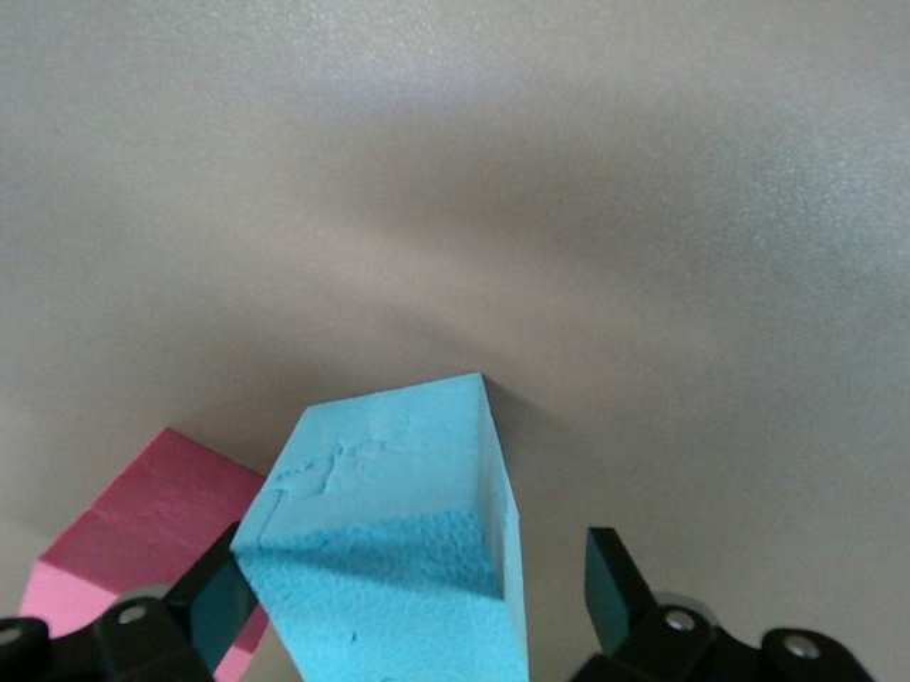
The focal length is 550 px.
I need to know whether the red block at (181, 493) is less than 1 inch from the hand's fingertips.
No.
What's the range from the camera to the light blue block at (377, 550)? Roughly is fine.
5 inches.
Wrist camera view: which way, up or down, to aim the gripper at the light blue block at (377, 550)?
Up.
